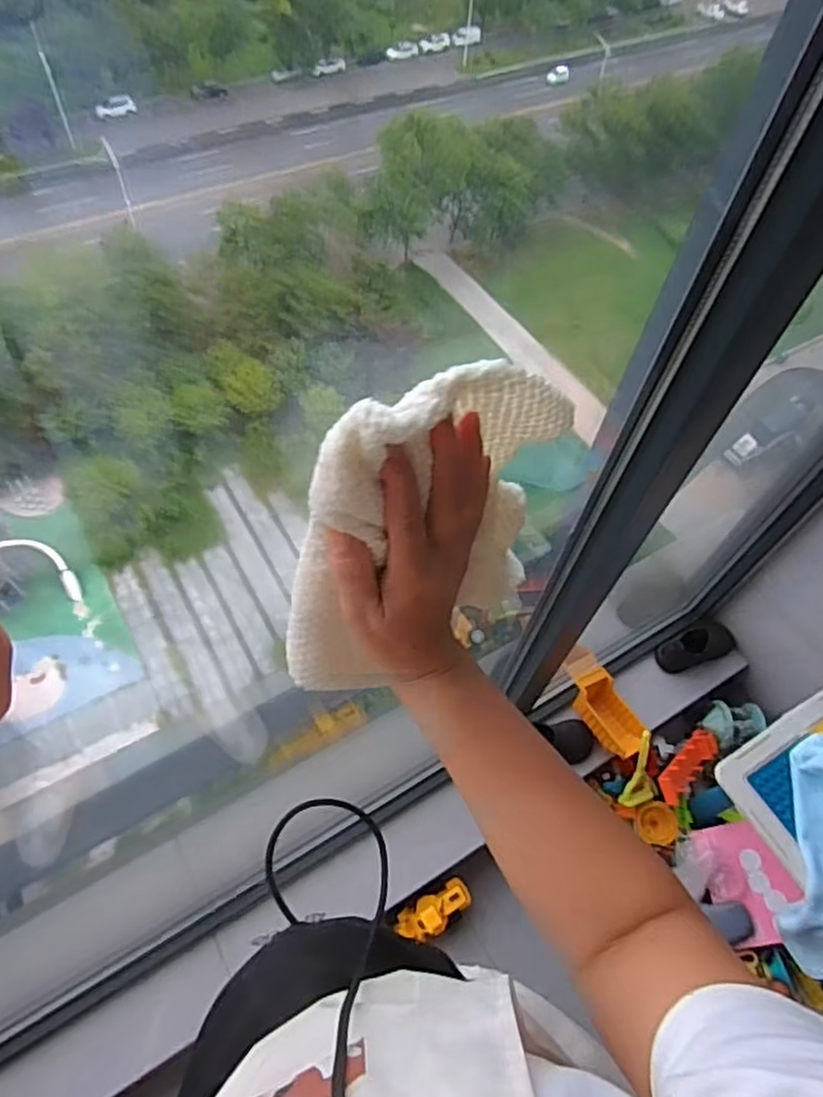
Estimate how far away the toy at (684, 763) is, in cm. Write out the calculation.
Edge pixels: (714, 735), (663, 798)
Actual size ≈ 16.8 cm
Size in pixels = √((714 − 663)² + (798 − 735)²) = 81 px
Focal length ≈ 660 px
Depth = focal length × actual size ÷ size in pixels = 660 × 16.8 ÷ 81 = 136.9 cm
